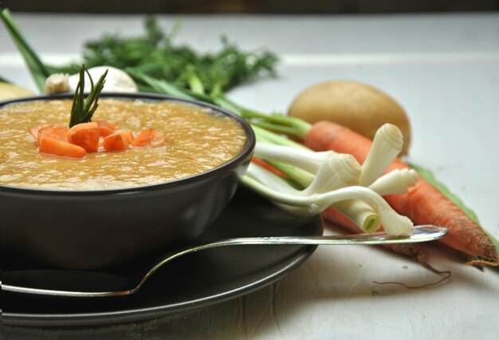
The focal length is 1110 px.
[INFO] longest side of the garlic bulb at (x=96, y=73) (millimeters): 59
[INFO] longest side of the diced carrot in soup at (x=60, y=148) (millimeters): 24
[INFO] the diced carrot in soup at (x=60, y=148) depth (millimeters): 574
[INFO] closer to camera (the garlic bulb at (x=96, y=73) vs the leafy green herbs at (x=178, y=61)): garlic bulb
